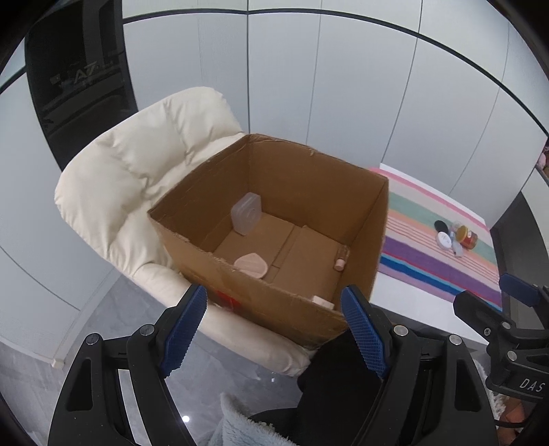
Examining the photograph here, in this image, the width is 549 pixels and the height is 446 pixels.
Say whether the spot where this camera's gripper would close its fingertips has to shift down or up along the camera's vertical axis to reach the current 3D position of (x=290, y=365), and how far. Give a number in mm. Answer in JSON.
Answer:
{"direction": "down", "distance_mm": 148}

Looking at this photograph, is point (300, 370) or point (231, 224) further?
point (231, 224)

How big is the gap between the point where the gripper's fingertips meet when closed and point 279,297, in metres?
0.09

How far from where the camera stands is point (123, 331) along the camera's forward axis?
68.1cm

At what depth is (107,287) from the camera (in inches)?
30.47

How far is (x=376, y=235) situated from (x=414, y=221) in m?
0.34

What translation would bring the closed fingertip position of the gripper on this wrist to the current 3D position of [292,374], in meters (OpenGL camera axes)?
(0.028, -0.169, -0.123)

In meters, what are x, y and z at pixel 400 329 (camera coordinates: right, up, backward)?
(0.054, -0.041, -0.070)

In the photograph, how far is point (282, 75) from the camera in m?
0.94

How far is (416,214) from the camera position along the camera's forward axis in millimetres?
522

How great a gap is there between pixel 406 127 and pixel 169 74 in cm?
112.9

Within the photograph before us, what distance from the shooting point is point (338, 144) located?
111.0cm

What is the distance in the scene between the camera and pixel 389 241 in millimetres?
462

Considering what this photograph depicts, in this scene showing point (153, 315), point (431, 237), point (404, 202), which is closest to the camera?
point (431, 237)

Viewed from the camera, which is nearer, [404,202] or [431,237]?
[431,237]

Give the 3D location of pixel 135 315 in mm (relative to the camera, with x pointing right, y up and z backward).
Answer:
(-607, -368, -736)

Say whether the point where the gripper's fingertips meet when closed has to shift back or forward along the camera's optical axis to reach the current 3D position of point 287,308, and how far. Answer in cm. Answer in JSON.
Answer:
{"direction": "forward", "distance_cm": 9.9}

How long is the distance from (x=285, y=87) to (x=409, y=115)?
69.3 cm

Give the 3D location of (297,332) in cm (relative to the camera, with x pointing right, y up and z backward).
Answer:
(3.7, -15.0, -29.0)

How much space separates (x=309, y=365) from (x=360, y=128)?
1.11m

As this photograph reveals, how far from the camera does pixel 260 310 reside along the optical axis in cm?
28.0

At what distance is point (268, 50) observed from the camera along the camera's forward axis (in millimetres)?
852

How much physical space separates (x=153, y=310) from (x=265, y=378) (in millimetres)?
540

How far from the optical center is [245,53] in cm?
89.5

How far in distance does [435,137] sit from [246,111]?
3.746ft

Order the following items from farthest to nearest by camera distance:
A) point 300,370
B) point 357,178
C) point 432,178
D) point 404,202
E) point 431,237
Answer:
point 432,178, point 404,202, point 431,237, point 357,178, point 300,370

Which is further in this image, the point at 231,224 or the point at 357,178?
the point at 231,224
